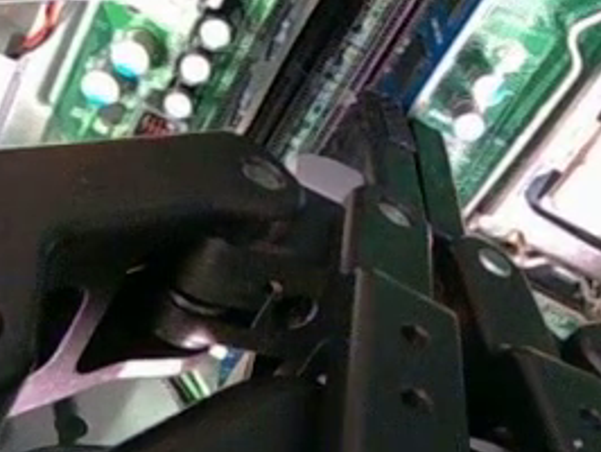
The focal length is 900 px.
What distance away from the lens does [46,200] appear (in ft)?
0.306

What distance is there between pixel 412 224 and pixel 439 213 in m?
0.014

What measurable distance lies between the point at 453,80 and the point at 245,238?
0.291ft

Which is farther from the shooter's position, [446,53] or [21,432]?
[21,432]

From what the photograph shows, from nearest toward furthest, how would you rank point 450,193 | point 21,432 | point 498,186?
point 450,193
point 498,186
point 21,432

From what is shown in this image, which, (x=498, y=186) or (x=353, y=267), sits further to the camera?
(x=498, y=186)

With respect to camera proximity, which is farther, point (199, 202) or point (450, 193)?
point (450, 193)

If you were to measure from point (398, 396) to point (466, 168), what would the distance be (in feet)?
0.390

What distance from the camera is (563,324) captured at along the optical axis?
0.216 meters

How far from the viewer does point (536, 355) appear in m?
0.105

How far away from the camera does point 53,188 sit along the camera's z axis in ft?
0.313

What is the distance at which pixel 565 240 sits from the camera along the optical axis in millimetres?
201

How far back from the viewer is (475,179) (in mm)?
199

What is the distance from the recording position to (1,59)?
19.8 cm

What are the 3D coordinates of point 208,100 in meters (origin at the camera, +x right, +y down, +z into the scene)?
(-0.019, -0.026, 0.185)

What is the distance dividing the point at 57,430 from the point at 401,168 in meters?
0.166

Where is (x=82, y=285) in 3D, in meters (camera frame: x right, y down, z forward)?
(-0.024, 0.007, 0.101)

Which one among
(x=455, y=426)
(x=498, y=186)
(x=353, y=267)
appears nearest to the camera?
(x=455, y=426)

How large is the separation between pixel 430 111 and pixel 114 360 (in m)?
0.102

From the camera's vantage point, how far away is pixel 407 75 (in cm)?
18.6

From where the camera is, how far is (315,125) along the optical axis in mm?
193

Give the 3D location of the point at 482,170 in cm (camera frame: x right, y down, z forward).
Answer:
(4.0, -1.2, 19.8)
